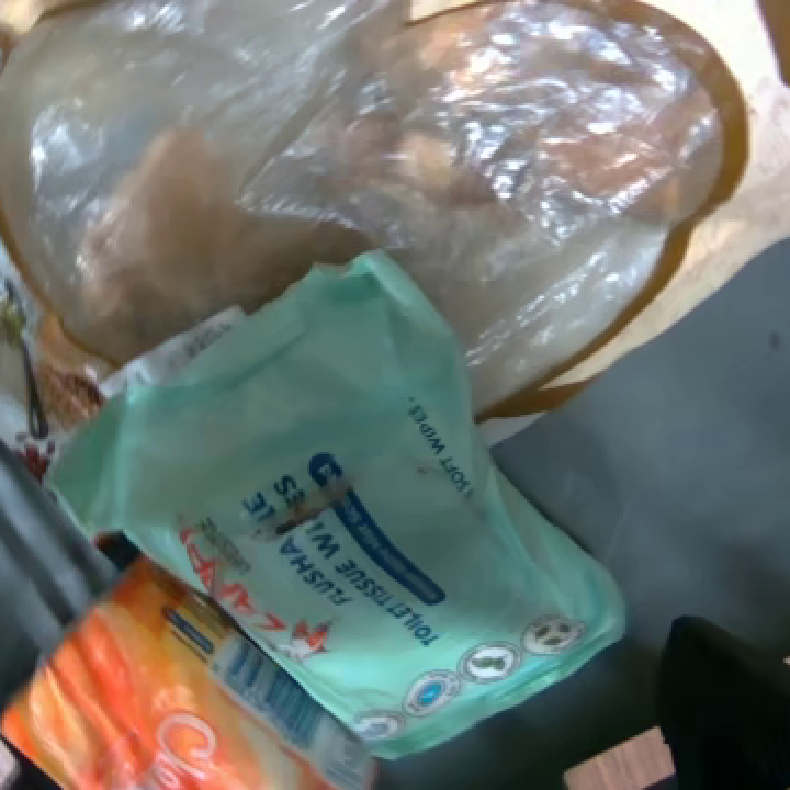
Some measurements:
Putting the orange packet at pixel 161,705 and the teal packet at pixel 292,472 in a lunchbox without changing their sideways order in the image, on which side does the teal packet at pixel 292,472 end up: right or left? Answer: Right
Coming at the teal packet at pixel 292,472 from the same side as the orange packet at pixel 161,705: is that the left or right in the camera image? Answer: Left
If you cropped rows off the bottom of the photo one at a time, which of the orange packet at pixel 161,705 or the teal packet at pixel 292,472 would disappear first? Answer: The orange packet
